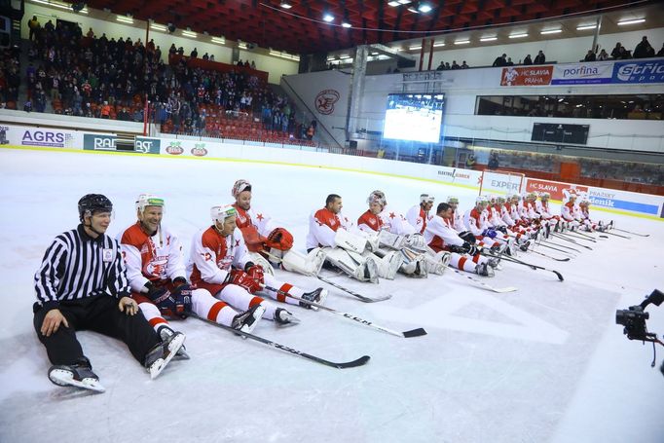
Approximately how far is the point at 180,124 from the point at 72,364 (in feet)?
54.8

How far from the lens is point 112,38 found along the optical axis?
22531 mm

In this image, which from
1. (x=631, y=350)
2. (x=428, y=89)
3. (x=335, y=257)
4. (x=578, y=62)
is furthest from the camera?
(x=428, y=89)

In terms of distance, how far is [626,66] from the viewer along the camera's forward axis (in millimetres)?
15953

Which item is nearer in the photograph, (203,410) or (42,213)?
(203,410)

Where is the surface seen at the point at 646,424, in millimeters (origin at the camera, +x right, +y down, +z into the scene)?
(1871, 1209, 2660)

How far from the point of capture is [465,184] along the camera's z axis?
17.6 metres

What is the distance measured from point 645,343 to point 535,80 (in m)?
17.2

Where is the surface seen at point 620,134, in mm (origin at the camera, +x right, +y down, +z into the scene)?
(10305, -3093, 15984)

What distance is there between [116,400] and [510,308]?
3768 millimetres

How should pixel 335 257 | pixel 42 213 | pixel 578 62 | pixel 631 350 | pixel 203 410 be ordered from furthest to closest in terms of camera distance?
pixel 578 62, pixel 42 213, pixel 335 257, pixel 631 350, pixel 203 410

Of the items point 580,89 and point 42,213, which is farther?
point 580,89

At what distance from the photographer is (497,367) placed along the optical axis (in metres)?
3.25

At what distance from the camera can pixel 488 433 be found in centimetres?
242

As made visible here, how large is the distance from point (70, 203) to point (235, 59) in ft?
79.3

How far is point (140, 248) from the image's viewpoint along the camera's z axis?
10.6ft

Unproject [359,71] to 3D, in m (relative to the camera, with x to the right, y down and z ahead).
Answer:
(1.57, -8.50, 25.38)

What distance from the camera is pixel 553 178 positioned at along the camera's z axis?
15.7 meters

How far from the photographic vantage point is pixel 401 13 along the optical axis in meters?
20.4

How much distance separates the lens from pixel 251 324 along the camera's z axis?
321 cm

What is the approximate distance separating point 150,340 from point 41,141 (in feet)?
46.4

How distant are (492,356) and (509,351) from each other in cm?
23
